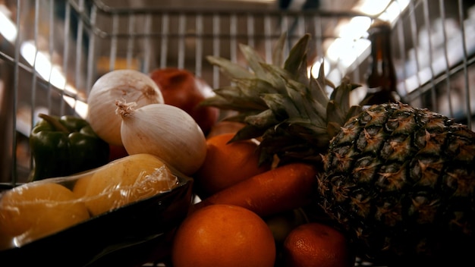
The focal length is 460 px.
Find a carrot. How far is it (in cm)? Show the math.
Pixel: (269, 190)
Opposite edges: (190, 208), (315, 180)
Span in pixels = √((315 − 190)² + (208 − 180)²) = 128 px
Actual span ≈ 12.3 cm
Depth = focal length × actual span / span in pixels = 460 × 12.3 / 128 = 44.2 cm
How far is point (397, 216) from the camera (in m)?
0.35
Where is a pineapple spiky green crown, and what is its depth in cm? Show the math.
Pixel: (284, 103)
Opposite edges: (208, 59), (338, 130)
Span in pixels = √((338 − 208)² + (130 − 59)²) = 148 px
Actual span ≈ 15.0 cm
Depth = focal length × actual span / span in pixels = 460 × 15.0 / 148 = 46.6 cm
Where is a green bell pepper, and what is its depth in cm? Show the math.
Pixel: (64, 147)
Opposite edges: (30, 148), (108, 146)
Span in pixels = √((108 − 30)² + (148 − 146)²) = 78 px
Actual span ≈ 8.0 cm
Depth = focal length × actual span / span in pixels = 460 × 8.0 / 78 = 47.2 cm
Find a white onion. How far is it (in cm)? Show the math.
Pixel: (163, 135)
Opposite edges: (117, 111), (206, 155)
Span in pixels = √((206 − 117)² + (155 − 111)²) = 99 px
Actual span ≈ 8.8 cm
Depth = focal length × actual span / span in pixels = 460 × 8.8 / 99 = 40.9 cm
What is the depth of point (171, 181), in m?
0.35
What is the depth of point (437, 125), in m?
0.36
